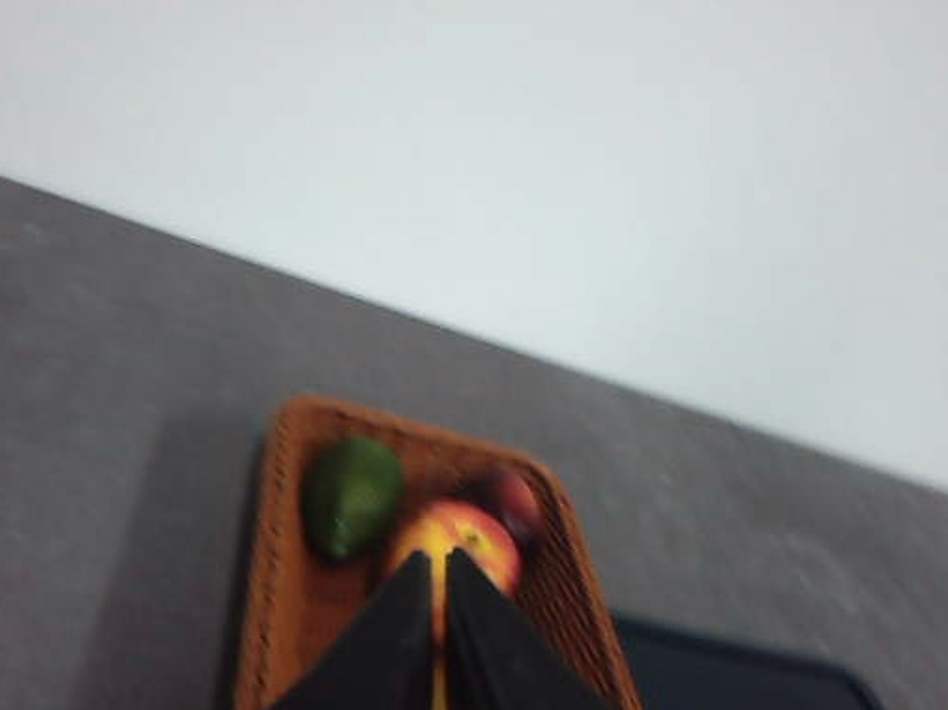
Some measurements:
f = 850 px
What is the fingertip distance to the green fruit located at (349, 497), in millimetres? Distance is 342 millimeters.
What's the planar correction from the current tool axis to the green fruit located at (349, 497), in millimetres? It's 50 millimeters left and 154 millimeters down in the gripper's frame.
